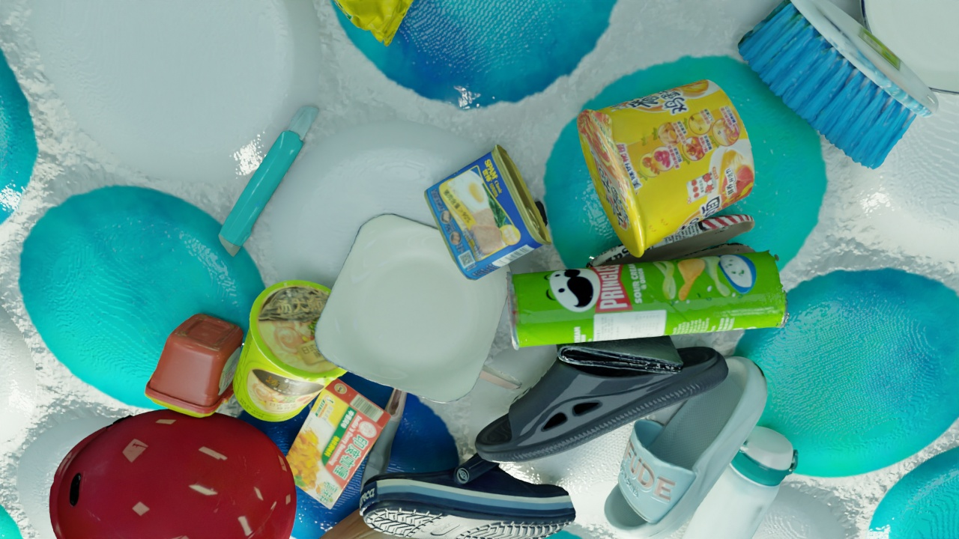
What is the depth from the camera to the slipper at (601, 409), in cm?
70.8
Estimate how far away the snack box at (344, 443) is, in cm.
76.6
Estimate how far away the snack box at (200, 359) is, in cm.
71.7
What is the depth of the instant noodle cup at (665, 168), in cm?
59.5
